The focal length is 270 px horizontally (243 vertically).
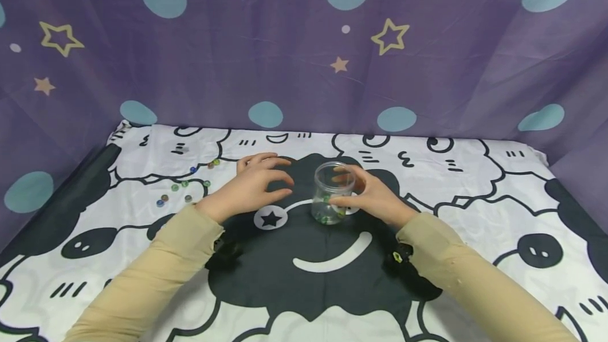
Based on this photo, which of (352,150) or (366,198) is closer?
(366,198)

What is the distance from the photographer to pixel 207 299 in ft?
1.28

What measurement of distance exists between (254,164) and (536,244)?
0.49 metres

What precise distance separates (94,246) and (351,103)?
0.57 meters

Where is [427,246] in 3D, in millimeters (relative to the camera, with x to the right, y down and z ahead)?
(158, 107, 360)

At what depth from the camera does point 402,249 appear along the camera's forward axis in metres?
0.39

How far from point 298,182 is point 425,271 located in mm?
283

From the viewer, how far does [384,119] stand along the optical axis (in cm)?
64.2

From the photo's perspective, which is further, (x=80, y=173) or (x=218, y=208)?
(x=80, y=173)

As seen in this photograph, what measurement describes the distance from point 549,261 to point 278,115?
22.75 inches

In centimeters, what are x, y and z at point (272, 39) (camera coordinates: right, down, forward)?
(-5.8, -27.3, 49.5)

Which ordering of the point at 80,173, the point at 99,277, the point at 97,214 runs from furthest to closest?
1. the point at 80,173
2. the point at 97,214
3. the point at 99,277

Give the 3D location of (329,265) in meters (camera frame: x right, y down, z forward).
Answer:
(0.039, 0.164, 0.435)

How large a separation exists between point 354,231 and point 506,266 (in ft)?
0.78

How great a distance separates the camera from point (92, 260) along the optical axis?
0.43 meters

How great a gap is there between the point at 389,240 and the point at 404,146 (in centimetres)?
28.8

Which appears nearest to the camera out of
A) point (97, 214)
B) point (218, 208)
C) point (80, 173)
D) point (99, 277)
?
point (218, 208)

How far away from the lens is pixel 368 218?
500mm

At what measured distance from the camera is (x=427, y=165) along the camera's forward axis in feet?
2.01

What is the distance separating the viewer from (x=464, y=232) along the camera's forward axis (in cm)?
49.0

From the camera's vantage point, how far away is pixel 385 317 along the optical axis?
1.272ft

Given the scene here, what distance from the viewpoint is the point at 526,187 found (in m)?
0.57

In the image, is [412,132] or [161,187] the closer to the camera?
[161,187]
